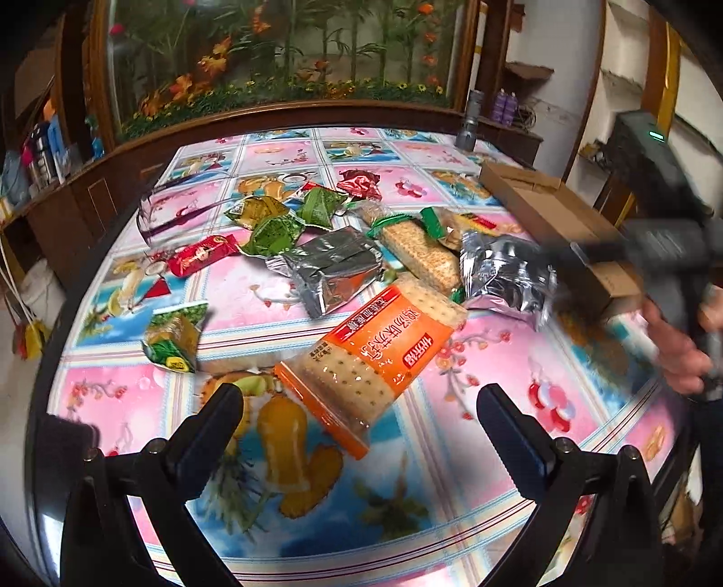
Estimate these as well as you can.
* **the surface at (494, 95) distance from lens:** 1.132 meters.
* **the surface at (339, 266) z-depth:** 0.199 meters.
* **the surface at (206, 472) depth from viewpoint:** 0.065 meters.
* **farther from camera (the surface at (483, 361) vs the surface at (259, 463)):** The surface at (483, 361).
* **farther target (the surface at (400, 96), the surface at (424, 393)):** The surface at (400, 96).
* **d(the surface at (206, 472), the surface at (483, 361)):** 0.177 meters.
